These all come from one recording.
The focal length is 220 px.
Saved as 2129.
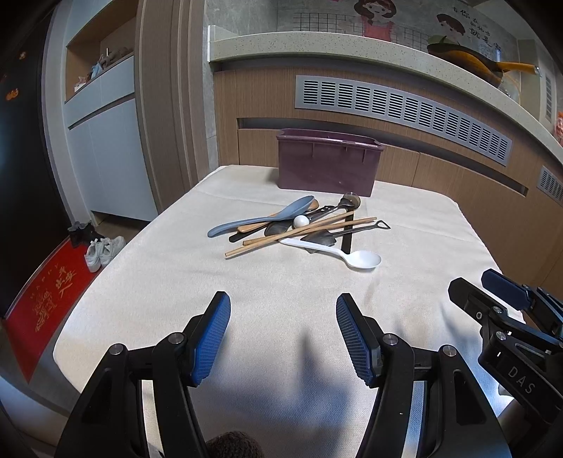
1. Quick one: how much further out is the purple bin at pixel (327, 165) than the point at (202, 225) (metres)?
That's about 0.063 m.
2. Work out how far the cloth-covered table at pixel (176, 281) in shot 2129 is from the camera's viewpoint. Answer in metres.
0.216 m or so.
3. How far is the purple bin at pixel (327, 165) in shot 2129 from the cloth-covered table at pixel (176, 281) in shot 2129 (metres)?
Just about 0.302 m.
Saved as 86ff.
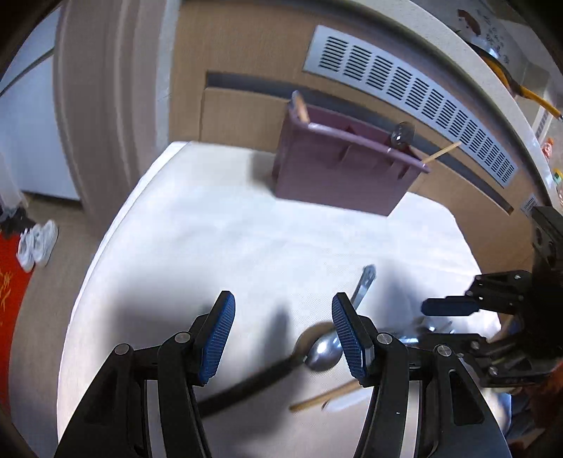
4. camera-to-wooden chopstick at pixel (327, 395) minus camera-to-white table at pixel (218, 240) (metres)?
Around -0.069 m, I think.
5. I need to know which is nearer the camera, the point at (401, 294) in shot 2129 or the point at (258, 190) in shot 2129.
It's the point at (401, 294) in shot 2129.
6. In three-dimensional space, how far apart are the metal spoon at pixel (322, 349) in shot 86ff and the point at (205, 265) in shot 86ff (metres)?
~0.122 m
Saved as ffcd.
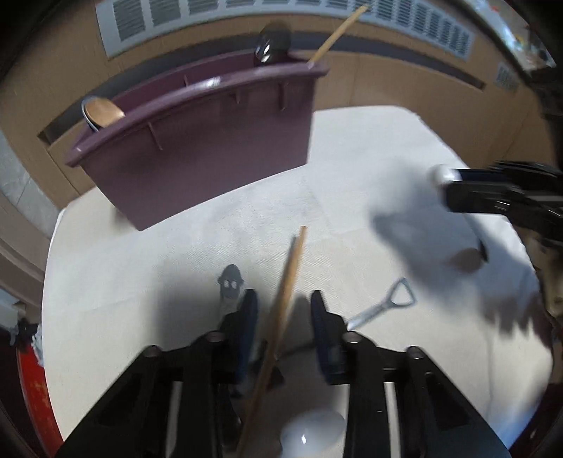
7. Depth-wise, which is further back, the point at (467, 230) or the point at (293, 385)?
The point at (467, 230) is more distant.
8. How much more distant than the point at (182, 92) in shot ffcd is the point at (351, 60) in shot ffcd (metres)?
0.115 m farther.
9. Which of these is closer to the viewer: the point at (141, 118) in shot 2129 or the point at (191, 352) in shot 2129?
Closer: the point at (191, 352) in shot 2129
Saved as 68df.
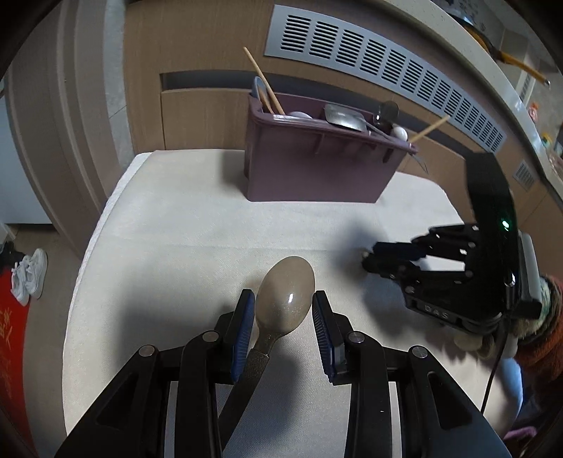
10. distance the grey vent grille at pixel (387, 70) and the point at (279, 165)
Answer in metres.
Estimated: 0.233 m.
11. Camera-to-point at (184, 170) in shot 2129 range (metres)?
About 0.433 m from the camera.
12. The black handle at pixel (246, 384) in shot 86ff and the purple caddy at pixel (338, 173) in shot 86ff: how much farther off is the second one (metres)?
Estimated 0.107 m.
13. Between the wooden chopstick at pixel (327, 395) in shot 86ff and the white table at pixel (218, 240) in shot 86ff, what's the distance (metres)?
Best guess: 0.168 m.
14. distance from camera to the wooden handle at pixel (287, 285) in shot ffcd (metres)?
About 0.142 m.
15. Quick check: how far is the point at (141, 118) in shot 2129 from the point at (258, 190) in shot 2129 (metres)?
Looks like 0.341 m.
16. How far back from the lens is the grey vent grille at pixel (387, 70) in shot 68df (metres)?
It's roughly 0.216 m from the lens.
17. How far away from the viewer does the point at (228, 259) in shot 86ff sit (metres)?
0.192 m from the camera.
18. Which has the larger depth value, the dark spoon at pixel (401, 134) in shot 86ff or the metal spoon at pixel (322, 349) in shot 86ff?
It would be the dark spoon.
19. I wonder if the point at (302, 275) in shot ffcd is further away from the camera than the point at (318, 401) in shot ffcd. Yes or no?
yes
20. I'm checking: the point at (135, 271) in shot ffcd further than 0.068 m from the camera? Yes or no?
yes
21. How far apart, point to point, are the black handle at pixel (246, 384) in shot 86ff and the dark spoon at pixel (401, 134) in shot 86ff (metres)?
Estimated: 0.365 m.
